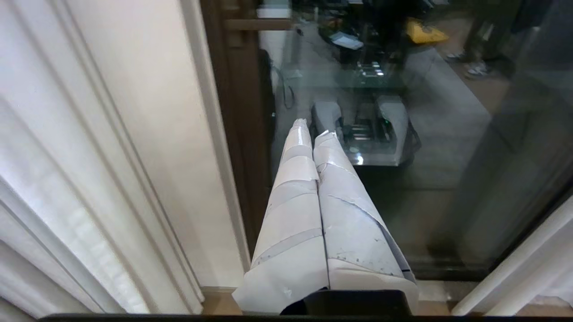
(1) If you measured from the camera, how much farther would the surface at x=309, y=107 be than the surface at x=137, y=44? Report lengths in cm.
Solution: About 20.9 cm
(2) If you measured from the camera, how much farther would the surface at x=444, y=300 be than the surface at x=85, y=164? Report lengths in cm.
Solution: About 63.2 cm
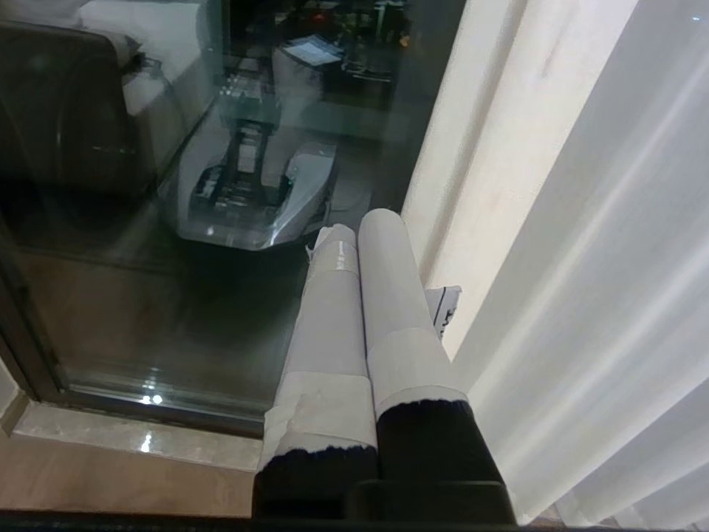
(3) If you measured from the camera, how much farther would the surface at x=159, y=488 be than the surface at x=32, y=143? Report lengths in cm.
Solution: About 43.0 cm
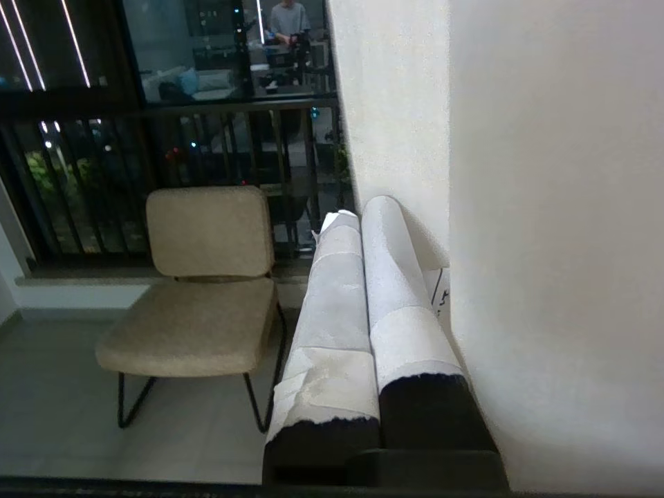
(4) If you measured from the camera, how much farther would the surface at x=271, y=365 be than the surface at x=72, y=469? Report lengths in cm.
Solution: About 44.1 cm
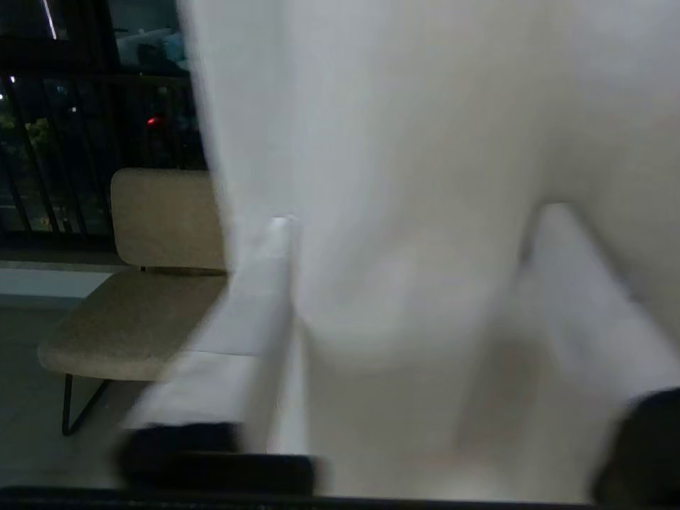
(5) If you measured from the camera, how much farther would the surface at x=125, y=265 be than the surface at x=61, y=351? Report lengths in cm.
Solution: About 66.3 cm
